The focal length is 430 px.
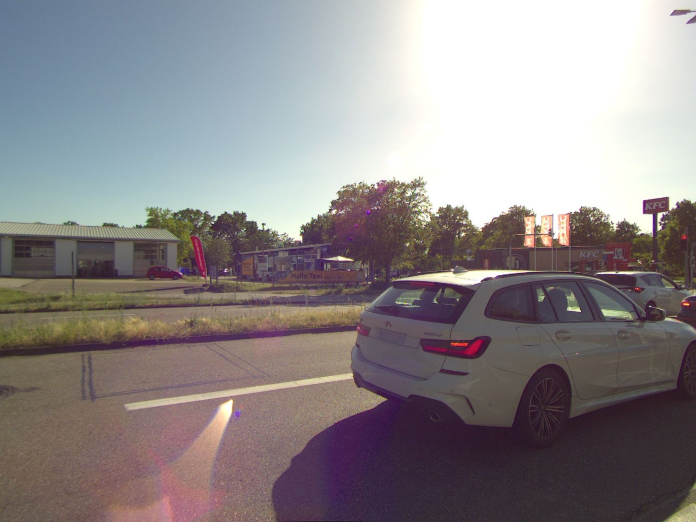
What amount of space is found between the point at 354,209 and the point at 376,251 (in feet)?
10.6

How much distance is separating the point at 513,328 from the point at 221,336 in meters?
6.31

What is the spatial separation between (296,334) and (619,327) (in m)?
6.06

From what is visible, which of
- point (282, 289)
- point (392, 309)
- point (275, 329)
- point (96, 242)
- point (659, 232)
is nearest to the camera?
point (392, 309)

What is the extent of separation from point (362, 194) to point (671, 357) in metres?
28.4

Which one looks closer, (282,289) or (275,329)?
(275,329)

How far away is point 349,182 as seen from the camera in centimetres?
3167

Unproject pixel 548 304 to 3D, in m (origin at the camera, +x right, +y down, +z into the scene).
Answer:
(1.82, 0.38, 3.98)

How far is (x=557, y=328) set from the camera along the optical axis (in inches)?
154

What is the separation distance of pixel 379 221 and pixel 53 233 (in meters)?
38.6

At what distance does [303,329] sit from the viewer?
949 cm

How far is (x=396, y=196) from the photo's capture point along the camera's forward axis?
34548 mm

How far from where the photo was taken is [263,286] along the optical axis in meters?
31.8

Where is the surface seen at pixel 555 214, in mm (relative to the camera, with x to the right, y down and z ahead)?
(27359, -5959, 57888)

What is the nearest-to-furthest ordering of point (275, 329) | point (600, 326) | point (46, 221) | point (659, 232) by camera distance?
1. point (600, 326)
2. point (275, 329)
3. point (46, 221)
4. point (659, 232)

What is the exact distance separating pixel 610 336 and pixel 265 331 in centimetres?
644

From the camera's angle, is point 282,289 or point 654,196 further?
point 654,196

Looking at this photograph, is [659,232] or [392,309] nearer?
[392,309]

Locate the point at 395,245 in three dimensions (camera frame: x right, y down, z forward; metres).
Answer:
(3.44, -1.09, 31.40)

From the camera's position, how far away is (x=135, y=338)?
762 centimetres

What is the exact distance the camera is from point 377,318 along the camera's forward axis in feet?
13.0

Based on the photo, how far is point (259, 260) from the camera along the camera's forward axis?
34984mm

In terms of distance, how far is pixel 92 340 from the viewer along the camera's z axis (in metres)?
7.27
